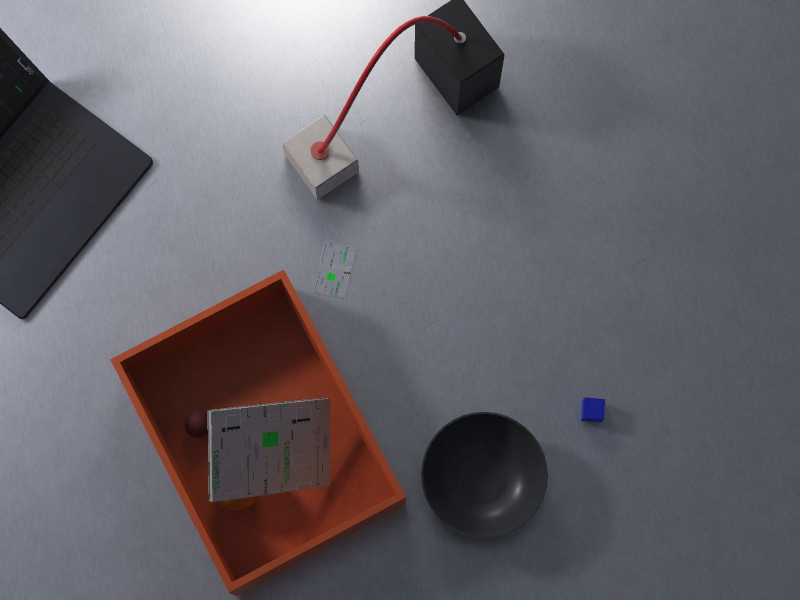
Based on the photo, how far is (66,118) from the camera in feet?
9.351

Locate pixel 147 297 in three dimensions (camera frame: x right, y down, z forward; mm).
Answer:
(-408, -4, 2798)

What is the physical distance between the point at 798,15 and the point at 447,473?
3.185ft

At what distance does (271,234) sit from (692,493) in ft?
2.597

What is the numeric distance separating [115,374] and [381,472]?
45.6cm

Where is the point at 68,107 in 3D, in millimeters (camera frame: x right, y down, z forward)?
(-546, -317, 2854)

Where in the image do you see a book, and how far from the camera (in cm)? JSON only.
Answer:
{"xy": [268, 448], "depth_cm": 265.1}

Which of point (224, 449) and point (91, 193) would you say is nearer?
point (224, 449)

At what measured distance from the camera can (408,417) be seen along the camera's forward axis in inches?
108.50

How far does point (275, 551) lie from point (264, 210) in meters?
0.553

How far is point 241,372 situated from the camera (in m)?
2.769

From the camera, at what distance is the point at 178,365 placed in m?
2.771

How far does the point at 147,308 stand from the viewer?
9.167ft

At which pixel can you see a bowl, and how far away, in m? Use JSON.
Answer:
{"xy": [484, 475], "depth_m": 2.732}

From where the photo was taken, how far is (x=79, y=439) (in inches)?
108.21

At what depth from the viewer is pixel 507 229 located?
9.258 ft

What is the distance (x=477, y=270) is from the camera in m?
2.807

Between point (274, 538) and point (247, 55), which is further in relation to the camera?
point (247, 55)
